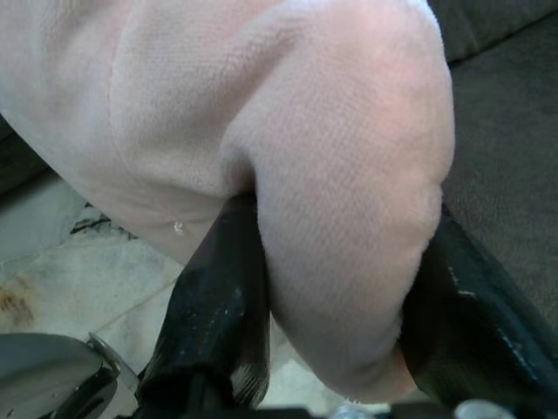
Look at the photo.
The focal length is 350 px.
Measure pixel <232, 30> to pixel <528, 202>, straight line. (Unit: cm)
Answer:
32.4cm
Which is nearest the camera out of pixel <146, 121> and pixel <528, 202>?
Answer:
pixel <146, 121>
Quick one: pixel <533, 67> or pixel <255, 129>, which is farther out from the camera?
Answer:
pixel <533, 67>
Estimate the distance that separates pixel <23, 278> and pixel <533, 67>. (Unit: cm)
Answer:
101.0cm
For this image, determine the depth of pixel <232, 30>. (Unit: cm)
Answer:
6.5cm
